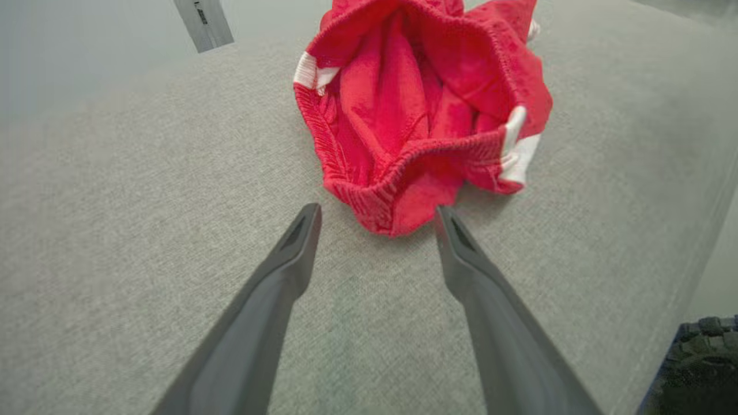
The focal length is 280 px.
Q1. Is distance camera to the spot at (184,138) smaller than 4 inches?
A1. No

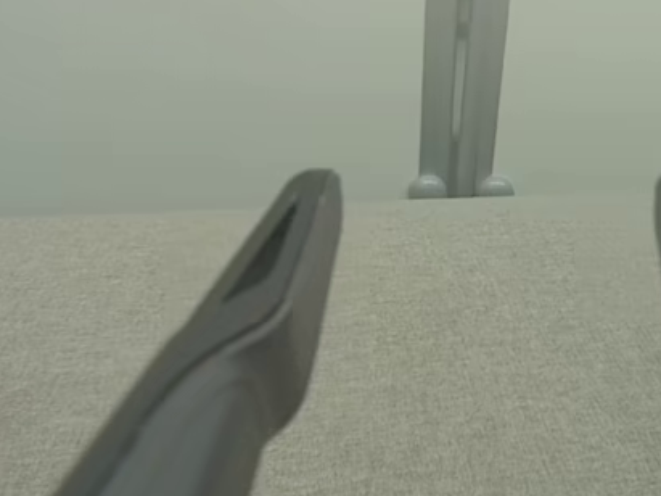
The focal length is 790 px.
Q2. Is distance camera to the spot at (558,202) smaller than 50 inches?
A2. Yes

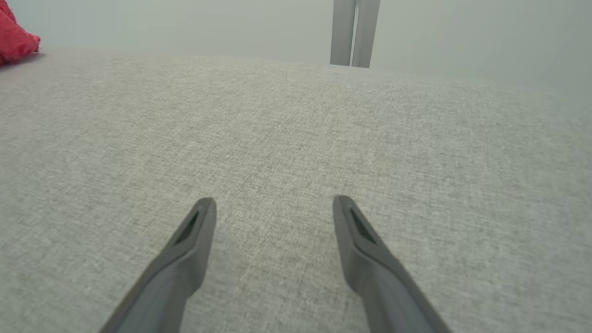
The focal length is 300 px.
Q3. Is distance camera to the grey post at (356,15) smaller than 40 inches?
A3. Yes

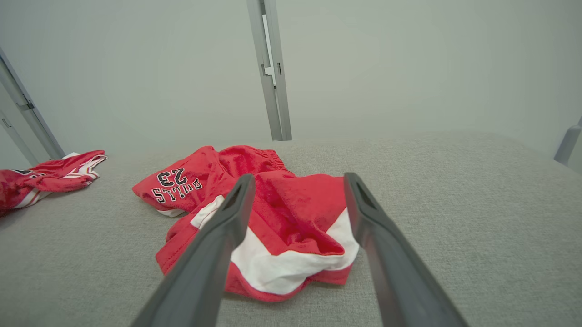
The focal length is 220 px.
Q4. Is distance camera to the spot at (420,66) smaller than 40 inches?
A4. Yes

